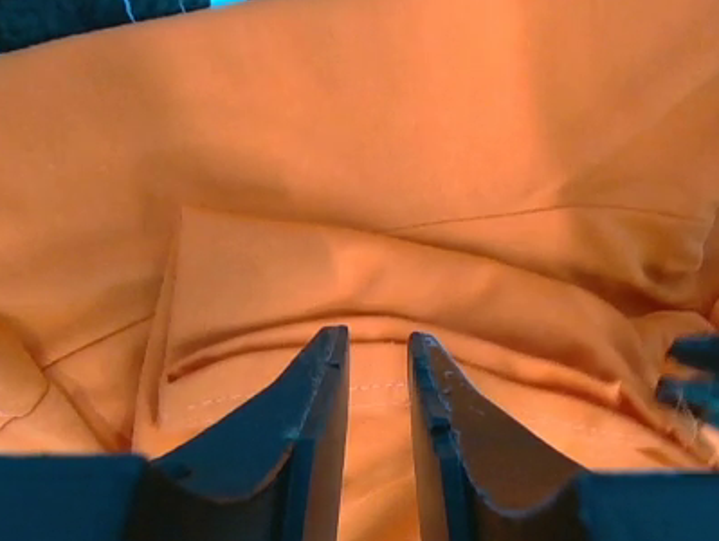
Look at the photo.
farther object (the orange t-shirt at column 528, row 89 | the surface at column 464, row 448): orange t-shirt at column 528, row 89
